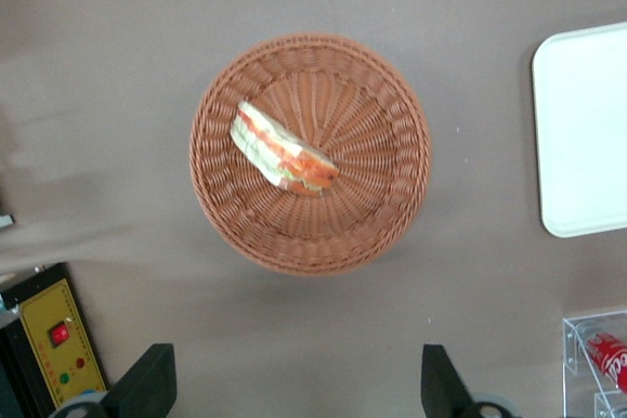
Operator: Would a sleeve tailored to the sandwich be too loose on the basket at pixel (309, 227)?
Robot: no
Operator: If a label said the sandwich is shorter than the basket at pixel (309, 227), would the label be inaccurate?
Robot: no
